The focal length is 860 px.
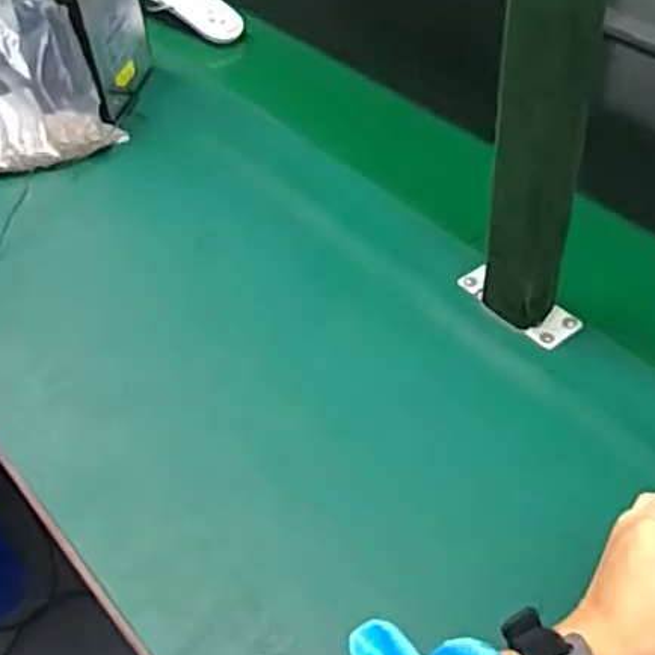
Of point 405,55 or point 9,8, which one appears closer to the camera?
point 9,8

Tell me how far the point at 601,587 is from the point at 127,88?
69.8 cm

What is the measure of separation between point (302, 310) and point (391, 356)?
0.089 metres

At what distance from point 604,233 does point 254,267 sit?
28.2 centimetres

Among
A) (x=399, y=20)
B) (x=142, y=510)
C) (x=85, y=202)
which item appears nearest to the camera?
(x=142, y=510)

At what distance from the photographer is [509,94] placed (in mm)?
533

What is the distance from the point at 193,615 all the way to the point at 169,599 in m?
0.018

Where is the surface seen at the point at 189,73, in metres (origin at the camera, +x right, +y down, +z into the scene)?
(-0.148, -0.276, 0.947)

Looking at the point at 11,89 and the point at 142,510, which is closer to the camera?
the point at 142,510

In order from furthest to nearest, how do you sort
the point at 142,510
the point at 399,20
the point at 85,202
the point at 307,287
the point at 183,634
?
the point at 399,20 → the point at 85,202 → the point at 307,287 → the point at 142,510 → the point at 183,634

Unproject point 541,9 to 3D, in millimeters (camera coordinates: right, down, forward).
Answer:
(122, -181, 485)

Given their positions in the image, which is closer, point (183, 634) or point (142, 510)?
point (183, 634)

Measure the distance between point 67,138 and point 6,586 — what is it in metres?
0.722

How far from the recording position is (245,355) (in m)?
0.649

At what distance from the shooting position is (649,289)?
64.7cm

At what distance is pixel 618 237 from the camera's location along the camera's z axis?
2.125 feet

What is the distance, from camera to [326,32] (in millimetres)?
2306

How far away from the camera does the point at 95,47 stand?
0.817 meters

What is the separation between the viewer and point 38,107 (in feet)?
2.696

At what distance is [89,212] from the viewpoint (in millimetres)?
787

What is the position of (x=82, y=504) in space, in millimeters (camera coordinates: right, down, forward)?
(-155, 113, 558)

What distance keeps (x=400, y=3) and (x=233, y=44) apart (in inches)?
55.22

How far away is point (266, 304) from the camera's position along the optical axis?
27.06 inches
